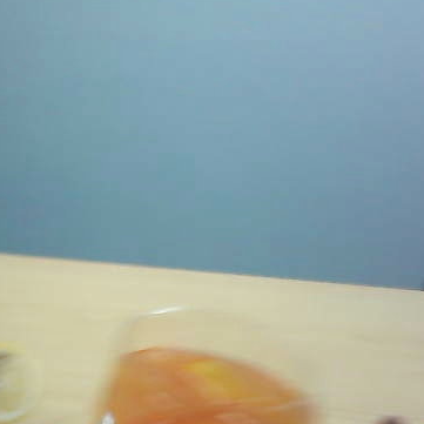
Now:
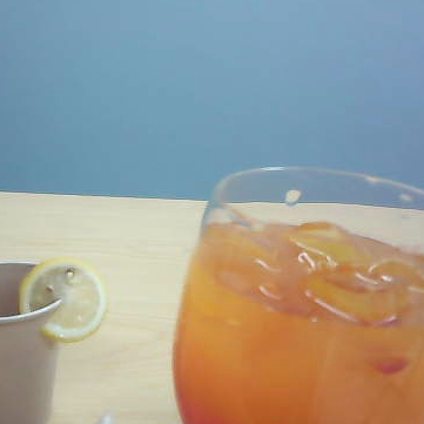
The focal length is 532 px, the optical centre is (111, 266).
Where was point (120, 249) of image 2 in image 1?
[56, 313]
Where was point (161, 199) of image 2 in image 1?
[99, 260]
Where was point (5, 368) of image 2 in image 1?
out of view
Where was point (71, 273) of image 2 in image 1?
[5, 358]
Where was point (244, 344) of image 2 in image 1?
out of view
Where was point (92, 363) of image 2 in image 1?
out of view
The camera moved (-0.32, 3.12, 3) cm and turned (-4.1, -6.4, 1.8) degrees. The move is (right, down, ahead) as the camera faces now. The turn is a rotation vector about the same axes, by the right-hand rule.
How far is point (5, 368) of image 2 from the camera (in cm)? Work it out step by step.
In image 1: out of view, so can't triangulate
Depth ≈ 30.2 cm
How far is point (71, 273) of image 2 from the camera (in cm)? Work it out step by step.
In image 1: (5, 358)
Lens distortion: small
With the camera's turn undone = (5, 358) rotated by (4.1, 6.4, -1.8) degrees = (69, 320)
Parallax in y = 320 − 273 = 47 px
Pixels from centre = 320 − 266 = 54 px
Depth = (focal length × move down − pixels from centre × move ahead) ÷ parallax = (532 × 3.12 − 54 × 3) ÷ 47 = (1659.84 − 162) ÷ 47 = 1497.84 ÷ 47 = 31.9 cm
